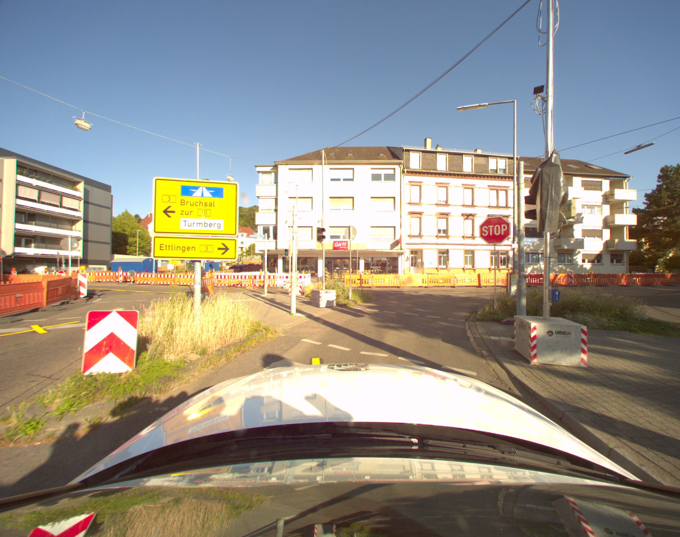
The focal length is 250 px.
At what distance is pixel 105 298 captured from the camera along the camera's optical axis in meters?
12.6

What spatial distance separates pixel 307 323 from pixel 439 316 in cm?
414

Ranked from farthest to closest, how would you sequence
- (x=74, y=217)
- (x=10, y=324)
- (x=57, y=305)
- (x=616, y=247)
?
(x=74, y=217) → (x=616, y=247) → (x=57, y=305) → (x=10, y=324)

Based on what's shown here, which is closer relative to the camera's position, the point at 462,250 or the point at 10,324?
the point at 10,324

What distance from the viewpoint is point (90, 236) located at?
3749 cm

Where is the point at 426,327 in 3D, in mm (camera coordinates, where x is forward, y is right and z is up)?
(6541, 2090, -1535)

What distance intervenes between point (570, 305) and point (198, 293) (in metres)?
11.9

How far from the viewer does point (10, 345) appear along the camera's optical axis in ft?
16.7

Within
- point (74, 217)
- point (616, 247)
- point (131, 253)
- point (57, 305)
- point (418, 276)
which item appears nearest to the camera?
point (57, 305)

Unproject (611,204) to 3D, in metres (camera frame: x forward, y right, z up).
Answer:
(30.47, 31.93, 7.33)

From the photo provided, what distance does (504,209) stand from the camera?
27347 mm

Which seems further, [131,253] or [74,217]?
[131,253]

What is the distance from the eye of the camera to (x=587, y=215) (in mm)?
28634

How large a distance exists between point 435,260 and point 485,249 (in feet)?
18.6

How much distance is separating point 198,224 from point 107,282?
30585 mm

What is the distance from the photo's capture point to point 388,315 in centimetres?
816

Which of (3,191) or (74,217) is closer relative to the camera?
(3,191)

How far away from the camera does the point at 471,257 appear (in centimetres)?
2724

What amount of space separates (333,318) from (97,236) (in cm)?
4846

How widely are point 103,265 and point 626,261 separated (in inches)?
2775

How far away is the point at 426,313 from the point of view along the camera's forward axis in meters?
8.51

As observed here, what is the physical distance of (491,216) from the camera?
27.1 feet

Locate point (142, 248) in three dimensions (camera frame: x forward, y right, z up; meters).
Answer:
(55.07, -43.89, 3.91)
